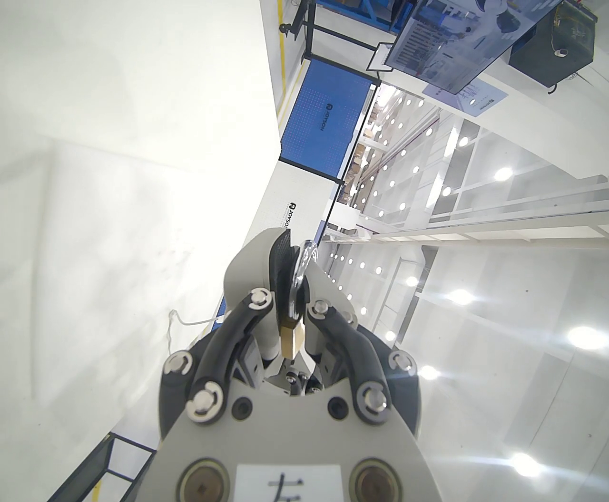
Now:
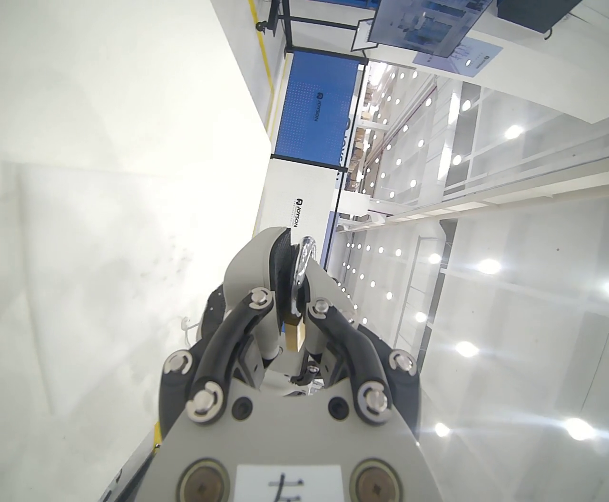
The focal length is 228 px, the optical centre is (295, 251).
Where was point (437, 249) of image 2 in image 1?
[415, 272]
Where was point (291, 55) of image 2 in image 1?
[308, 62]
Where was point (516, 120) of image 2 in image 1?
[508, 163]
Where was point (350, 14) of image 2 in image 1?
[372, 35]
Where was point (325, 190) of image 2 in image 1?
[320, 199]
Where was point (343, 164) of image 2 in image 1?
[341, 177]
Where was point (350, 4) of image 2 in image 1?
[374, 26]
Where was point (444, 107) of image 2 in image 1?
[442, 139]
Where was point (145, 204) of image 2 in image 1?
[162, 194]
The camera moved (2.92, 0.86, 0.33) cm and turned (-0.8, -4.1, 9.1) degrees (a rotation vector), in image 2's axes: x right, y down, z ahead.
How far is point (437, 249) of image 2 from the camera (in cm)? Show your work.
Match in image 1: (415, 272)
Lens distortion: small
Without the rotation = (415, 272) rotated by (0.8, 4.1, -9.1) degrees = (438, 248)
Disparity in x = 438 - 437 = 1 px, too small to triangulate
Depth ≈ 644.0 cm
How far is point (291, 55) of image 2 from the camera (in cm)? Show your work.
Match in image 1: (308, 62)
Lens distortion: too large to triangulate
Depth ≈ 303.9 cm
